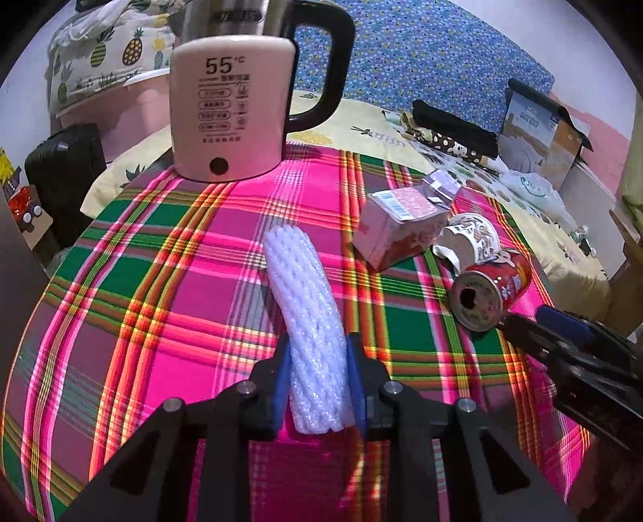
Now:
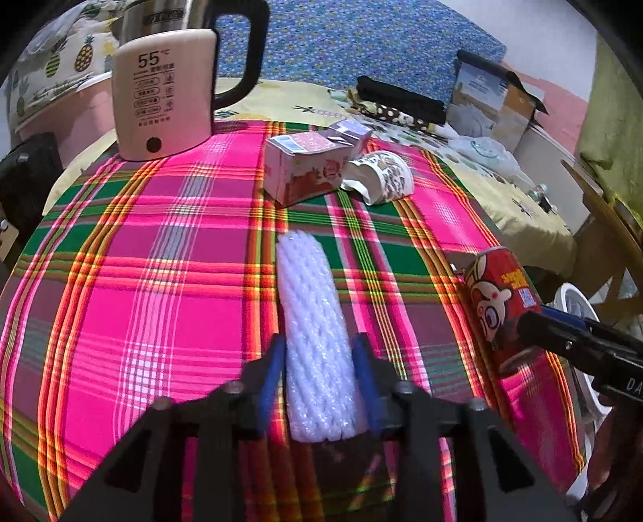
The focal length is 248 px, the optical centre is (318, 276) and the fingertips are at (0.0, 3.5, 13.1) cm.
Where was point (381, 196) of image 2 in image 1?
[468, 265]
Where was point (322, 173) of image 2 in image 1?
[418, 236]
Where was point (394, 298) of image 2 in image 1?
[476, 382]
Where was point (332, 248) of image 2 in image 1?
[426, 327]
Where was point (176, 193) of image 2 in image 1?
[252, 236]
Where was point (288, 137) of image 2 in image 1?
[391, 195]
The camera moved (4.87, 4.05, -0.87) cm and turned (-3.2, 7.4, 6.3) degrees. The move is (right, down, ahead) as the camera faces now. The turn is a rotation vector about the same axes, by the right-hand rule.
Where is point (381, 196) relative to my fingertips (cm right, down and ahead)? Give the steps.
Same point in image 1: (468, 265)
Lens distortion: too large to triangulate
Estimated depth ≈ 22.4 cm
Right of the camera ≈ 6.0 cm
Down from the camera ≈ -7.7 cm
Offset = (right, down, depth) - fingertips = (6.0, -7.7, 22.4) - (0.0, 3.5, 13.1) = (6.0, -11.2, 9.3) cm
Between the fingers? no
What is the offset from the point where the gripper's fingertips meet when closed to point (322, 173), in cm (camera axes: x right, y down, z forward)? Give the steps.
Same point in image 1: (418, 236)
Lens distortion: too large to triangulate
Estimated depth ≈ 20.4 cm
Right of the camera ≈ 0.4 cm
Down from the camera ≈ -9.1 cm
Offset = (right, down, depth) - fingertips = (0.4, -9.1, 20.4) - (0.0, 3.5, 13.1) = (0.4, -12.6, 7.3) cm
Between the fingers? no
